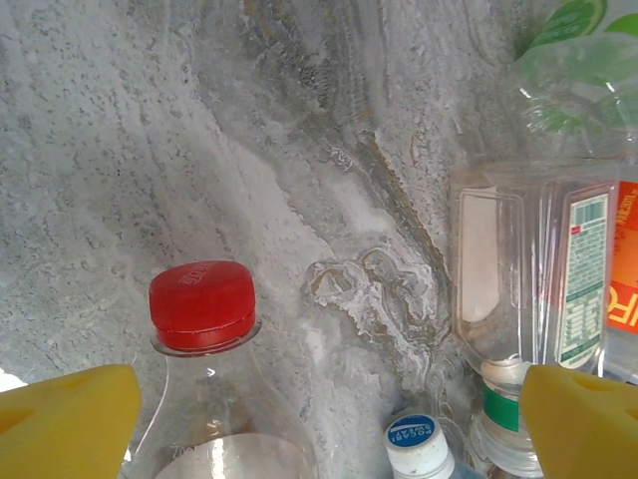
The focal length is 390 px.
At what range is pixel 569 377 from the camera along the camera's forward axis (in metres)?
0.080

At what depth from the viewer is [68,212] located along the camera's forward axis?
4.87 inches

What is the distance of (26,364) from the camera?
0.126 m

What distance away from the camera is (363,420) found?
199 mm

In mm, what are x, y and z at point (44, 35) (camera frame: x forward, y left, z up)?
(113, 82, 60)

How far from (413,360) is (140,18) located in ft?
0.628

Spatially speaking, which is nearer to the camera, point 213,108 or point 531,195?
point 213,108

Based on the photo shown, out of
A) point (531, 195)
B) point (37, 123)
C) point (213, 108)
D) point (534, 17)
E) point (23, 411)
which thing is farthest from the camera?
point (534, 17)

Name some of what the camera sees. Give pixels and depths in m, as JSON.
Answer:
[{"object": "red-capped bottle", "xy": [202, 304], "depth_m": 0.105}]

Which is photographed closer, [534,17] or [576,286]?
[576,286]

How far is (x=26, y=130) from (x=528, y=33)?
0.757 ft

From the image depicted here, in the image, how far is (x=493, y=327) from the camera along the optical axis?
0.600 feet

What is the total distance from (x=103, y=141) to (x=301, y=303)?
0.316 feet

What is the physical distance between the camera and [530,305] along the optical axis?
166 mm

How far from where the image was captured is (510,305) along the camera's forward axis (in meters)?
0.174

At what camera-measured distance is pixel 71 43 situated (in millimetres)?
116

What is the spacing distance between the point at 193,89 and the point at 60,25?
4.0 centimetres

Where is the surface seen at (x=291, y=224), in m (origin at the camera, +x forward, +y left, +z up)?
(0.161, 0.013, 0.007)
